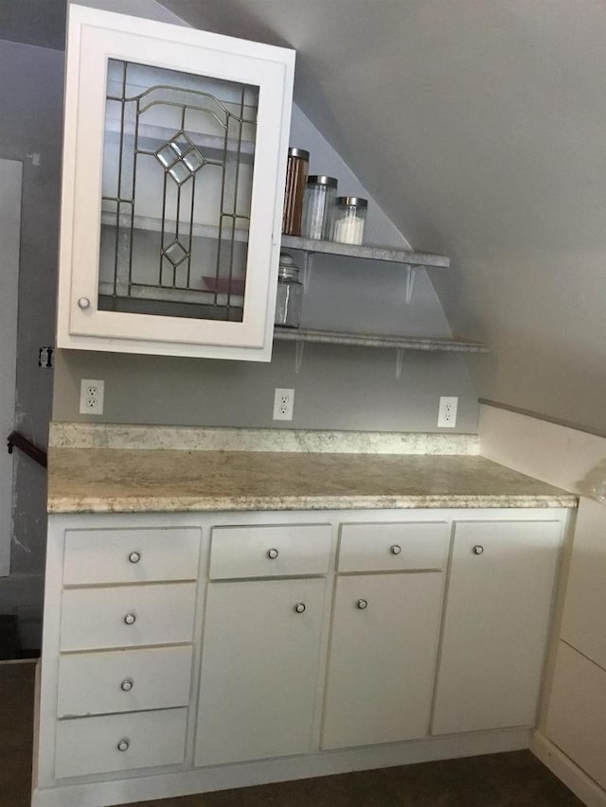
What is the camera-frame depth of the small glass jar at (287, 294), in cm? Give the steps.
Edges: (291, 256), (286, 328)
True size parallel to the image plane ~ 22.4 cm
Size in the image = sqrt((291 - 286)**2 + (328 - 256)**2) = 72 px
Focal length ~ 700 px
Distance = focal length * true size / size in the image = 700 * 22.4 / 72 = 217.8 cm
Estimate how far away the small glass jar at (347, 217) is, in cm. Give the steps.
Edges: (352, 196), (346, 244)
True size parallel to the image plane ~ 15.0 cm
Size in the image = sqrt((352 - 346)**2 + (244 - 196)**2) = 48 px
Distance = focal length * true size / size in the image = 700 * 15.0 / 48 = 218.8 cm
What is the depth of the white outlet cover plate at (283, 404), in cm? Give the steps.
Edges: (284, 388), (282, 421)
True size parallel to the image plane ~ 11.3 cm
Size in the image = sqrt((284 - 282)**2 + (421 - 388)**2) = 33 px
Distance = focal length * true size / size in the image = 700 * 11.3 / 33 = 239.7 cm
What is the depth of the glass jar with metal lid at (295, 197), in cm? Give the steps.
Edges: (299, 148), (291, 236)
True size parallel to the image plane ~ 25.9 cm
Size in the image = sqrt((299 - 291)**2 + (236 - 148)**2) = 88 px
Distance = focal length * true size / size in the image = 700 * 25.9 / 88 = 206.0 cm
